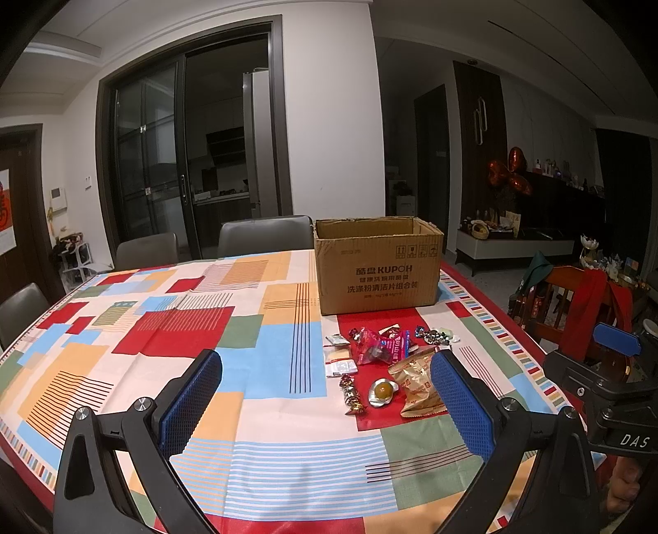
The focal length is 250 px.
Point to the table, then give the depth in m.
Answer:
[263, 473], 0.199 m

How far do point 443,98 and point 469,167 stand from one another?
955 millimetres

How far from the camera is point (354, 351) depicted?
379 millimetres

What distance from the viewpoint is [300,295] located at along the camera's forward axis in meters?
0.565

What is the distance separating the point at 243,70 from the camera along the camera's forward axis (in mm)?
2231

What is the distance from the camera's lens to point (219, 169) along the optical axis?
347.5 centimetres

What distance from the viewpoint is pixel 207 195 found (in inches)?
126.25

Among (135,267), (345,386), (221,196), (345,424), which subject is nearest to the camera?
(345,424)

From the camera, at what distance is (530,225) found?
2248 mm

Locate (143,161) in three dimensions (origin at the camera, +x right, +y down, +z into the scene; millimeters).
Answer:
(-1371, -884, 1379)

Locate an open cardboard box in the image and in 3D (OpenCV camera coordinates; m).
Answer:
(378, 267), at (0.093, -0.020, 0.437)

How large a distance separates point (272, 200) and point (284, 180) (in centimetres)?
20.5

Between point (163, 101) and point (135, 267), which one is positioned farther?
point (163, 101)

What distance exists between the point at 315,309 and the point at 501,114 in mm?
3082

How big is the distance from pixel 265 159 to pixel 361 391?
162.0 centimetres

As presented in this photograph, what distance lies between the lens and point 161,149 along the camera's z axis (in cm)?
136.3

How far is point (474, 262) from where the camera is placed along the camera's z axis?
2266mm

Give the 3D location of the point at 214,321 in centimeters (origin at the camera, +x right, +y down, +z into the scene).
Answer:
(-22.7, 8.7, 47.6)
